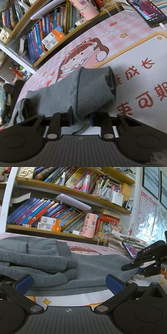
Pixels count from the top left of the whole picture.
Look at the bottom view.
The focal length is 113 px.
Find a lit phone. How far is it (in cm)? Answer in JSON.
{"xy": [130, 249], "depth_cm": 59.1}
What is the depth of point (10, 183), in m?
0.488
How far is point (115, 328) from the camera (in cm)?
4.2
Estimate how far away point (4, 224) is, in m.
0.546
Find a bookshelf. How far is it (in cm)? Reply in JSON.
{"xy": [69, 232], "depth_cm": 76.2}
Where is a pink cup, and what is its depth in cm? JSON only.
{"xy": [89, 225], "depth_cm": 72.3}
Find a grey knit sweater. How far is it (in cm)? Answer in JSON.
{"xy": [38, 263], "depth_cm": 15.7}
